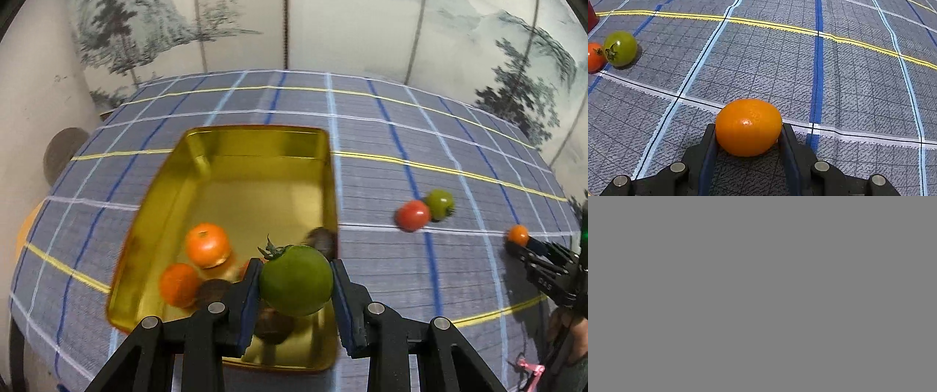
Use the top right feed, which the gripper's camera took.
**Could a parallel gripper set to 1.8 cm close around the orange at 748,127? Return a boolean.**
False

